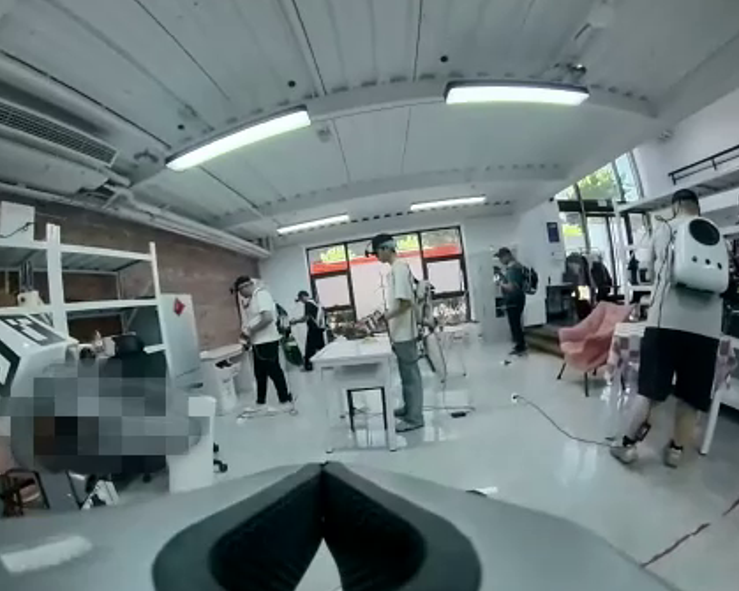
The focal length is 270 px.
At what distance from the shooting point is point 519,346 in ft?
14.216

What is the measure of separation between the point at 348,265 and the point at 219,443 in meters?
3.311

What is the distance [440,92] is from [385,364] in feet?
7.010

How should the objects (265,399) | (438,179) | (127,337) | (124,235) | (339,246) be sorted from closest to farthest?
(127,337), (124,235), (265,399), (438,179), (339,246)

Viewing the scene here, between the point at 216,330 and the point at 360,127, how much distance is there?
11.100 ft

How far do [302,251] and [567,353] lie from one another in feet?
13.270

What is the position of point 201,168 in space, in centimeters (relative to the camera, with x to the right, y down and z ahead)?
(-174.8, -143.9, 242.6)

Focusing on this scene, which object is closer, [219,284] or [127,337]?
[127,337]

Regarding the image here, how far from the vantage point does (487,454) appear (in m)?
1.681

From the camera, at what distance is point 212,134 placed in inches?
77.34

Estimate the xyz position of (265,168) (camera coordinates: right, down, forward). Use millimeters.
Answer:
(-1159, -1513, 2832)

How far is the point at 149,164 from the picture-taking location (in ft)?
6.402

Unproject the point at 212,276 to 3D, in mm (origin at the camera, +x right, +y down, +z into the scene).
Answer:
(-2474, -362, 3781)

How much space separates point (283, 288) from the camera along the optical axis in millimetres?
4477

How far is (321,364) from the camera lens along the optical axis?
1852 millimetres

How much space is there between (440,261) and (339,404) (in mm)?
3135

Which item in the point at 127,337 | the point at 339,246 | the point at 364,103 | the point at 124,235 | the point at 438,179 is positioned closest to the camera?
the point at 127,337

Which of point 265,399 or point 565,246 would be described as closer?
point 265,399

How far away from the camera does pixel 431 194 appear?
426.9cm

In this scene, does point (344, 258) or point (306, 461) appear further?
point (344, 258)

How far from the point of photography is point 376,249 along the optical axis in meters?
2.207

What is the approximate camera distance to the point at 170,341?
1993 millimetres

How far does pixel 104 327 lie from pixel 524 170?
5.656m
